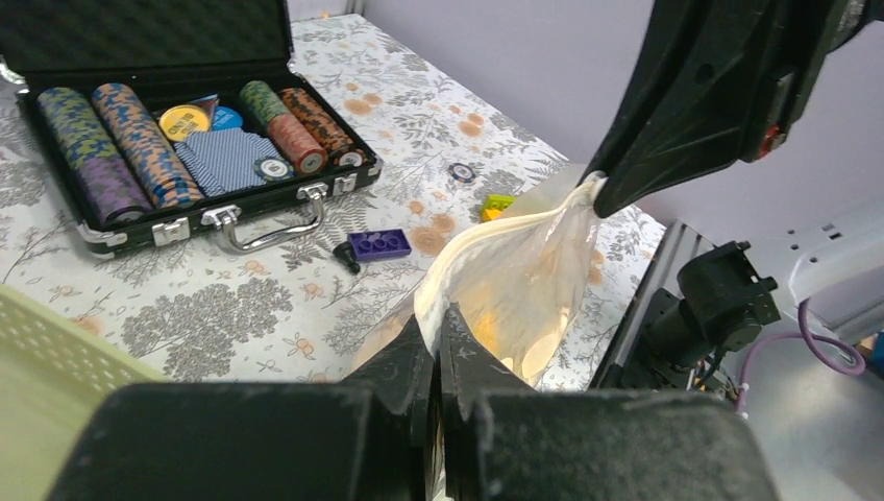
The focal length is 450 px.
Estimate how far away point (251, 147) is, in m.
0.49
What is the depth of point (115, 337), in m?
0.34
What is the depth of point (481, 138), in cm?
72.2
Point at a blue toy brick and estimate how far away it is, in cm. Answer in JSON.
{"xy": [382, 244], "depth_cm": 48.7}
